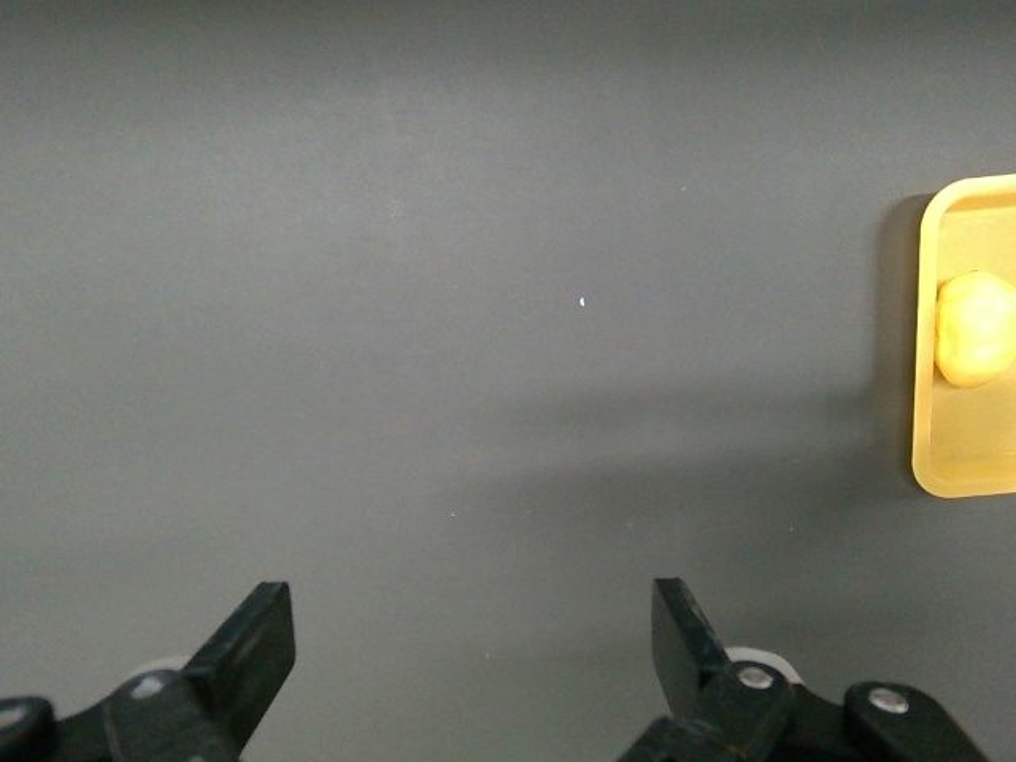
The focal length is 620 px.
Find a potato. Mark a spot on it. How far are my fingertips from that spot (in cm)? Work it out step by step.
Where the fingertips would meet: at (474, 620), depth ≈ 16.4 cm
Potato: at (970, 329), depth ≈ 47.9 cm
Ahead = object depth − fingertip depth = 47.9 − 16.4 = 31.5 cm
Right of the fingertips ≈ 37.0 cm
Down from the fingertips ≈ -10.8 cm
Distance = √(ahead² + right² + down²) = √(31.5² + 37.0² + (-10.8)²) = 49.8 cm
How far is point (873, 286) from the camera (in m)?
0.517
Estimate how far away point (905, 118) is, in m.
0.492
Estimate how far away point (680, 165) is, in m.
0.498
